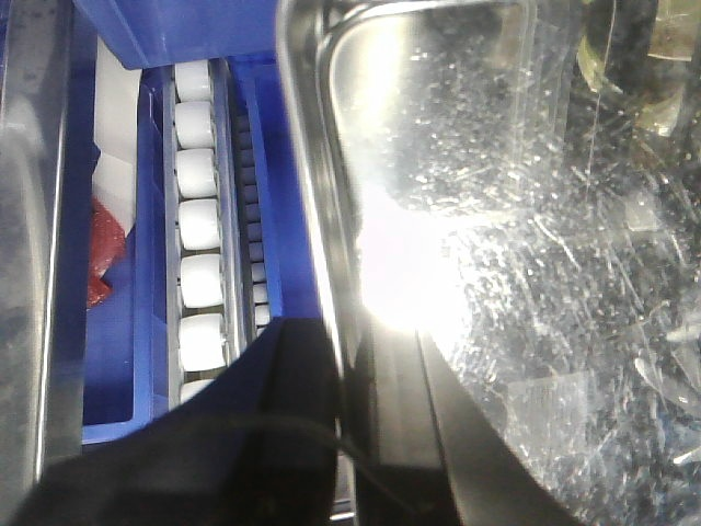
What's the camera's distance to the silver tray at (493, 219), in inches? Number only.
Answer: 6.3
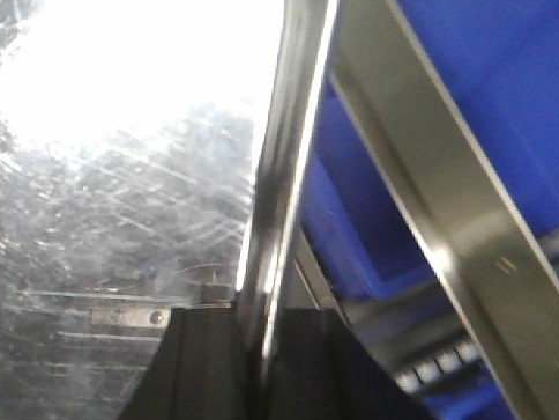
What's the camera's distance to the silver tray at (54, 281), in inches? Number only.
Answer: 6.6
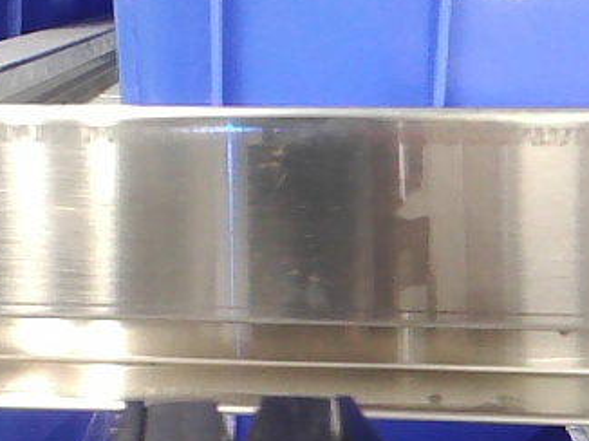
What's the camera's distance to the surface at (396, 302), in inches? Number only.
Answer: 10.5
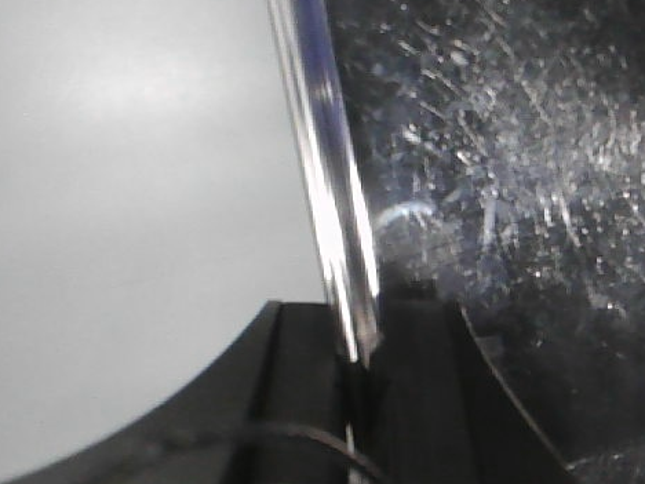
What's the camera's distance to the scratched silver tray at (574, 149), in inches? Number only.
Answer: 6.4
